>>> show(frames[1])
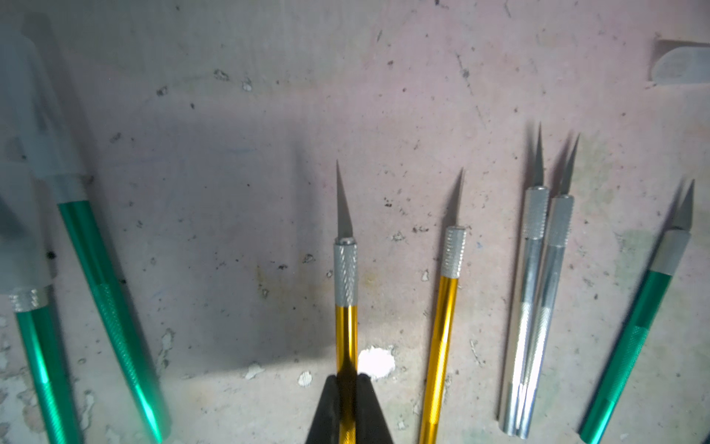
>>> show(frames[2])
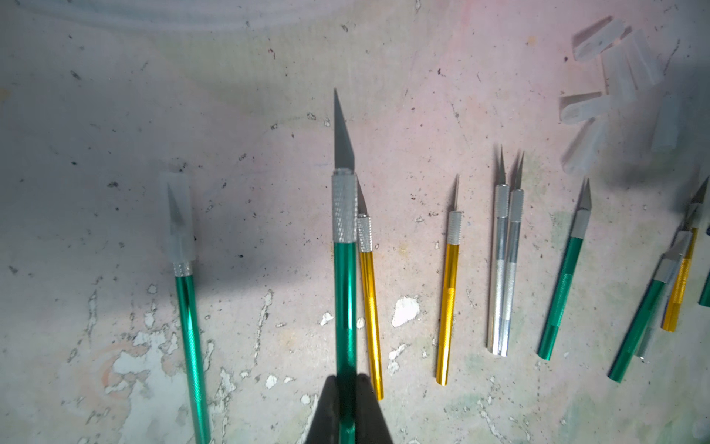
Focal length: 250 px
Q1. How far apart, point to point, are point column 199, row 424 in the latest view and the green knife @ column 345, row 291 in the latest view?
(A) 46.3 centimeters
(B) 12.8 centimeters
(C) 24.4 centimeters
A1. (B) 12.8 centimeters

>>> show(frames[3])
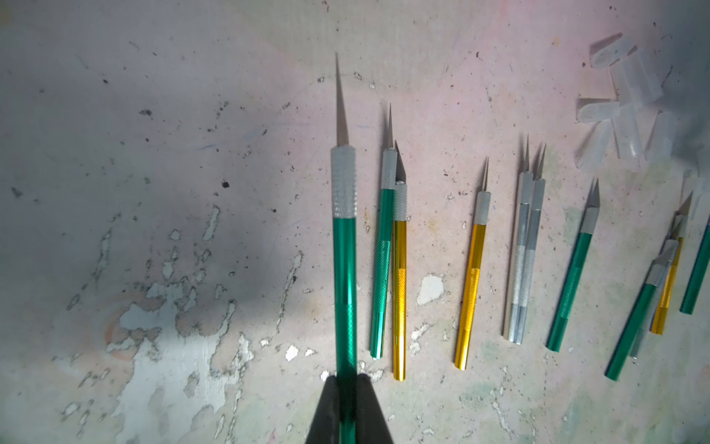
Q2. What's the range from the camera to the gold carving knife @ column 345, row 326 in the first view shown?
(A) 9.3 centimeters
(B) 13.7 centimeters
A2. (A) 9.3 centimeters

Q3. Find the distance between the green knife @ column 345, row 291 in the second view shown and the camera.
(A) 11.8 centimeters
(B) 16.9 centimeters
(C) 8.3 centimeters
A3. (C) 8.3 centimeters

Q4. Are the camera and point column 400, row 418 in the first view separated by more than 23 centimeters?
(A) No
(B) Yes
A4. (A) No

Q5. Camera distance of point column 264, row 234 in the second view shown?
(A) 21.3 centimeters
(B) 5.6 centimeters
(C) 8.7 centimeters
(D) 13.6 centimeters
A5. (D) 13.6 centimeters

